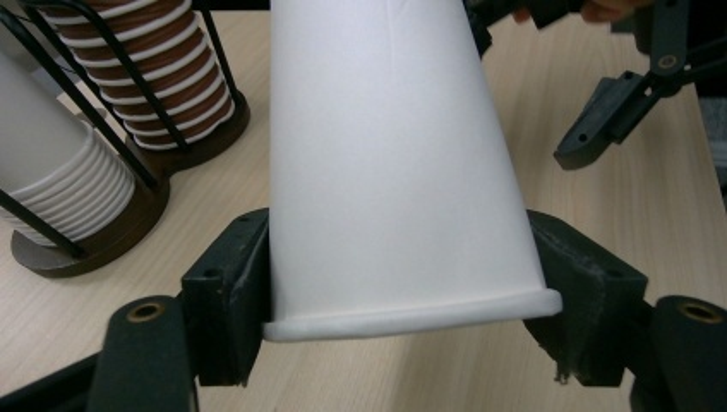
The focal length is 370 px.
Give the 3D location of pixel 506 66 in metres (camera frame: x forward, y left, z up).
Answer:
(0.323, -0.125, 0.122)

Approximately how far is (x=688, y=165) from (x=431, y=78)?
238 mm

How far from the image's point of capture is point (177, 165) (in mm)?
289

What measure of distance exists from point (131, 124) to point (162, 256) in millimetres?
111

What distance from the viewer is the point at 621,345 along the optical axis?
0.064 m

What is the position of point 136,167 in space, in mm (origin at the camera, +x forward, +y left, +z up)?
(254, 156, 27)

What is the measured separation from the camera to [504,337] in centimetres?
17.6

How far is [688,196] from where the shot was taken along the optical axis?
0.210m

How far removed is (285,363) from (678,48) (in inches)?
8.24

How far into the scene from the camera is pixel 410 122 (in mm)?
71

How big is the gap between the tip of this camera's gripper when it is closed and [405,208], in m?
0.047

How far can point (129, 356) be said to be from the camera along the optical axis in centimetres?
5.4

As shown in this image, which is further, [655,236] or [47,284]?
[47,284]

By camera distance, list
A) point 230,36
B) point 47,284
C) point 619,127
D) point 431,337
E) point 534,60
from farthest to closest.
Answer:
point 230,36
point 534,60
point 47,284
point 431,337
point 619,127

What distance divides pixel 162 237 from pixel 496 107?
0.262 meters

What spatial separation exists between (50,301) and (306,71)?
0.830 feet

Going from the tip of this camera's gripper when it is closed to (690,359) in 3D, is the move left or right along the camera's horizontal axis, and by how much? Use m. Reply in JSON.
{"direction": "right", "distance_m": 0.034}

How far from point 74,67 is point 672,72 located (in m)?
0.342

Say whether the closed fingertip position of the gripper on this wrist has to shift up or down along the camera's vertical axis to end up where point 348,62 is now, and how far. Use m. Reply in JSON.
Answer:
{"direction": "up", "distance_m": 0.036}

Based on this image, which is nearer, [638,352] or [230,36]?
[638,352]

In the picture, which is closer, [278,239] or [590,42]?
[278,239]

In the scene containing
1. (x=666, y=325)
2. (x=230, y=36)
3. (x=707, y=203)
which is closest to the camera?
(x=666, y=325)

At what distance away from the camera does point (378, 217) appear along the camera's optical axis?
0.067 meters

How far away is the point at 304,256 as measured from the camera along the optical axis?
70 millimetres

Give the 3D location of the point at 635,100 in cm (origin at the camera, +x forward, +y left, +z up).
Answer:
(14.2, -10.5, 4.1)

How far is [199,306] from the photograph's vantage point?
6.5cm

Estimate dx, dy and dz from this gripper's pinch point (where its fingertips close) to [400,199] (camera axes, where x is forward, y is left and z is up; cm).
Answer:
(-4.6, 0.3, 0.9)
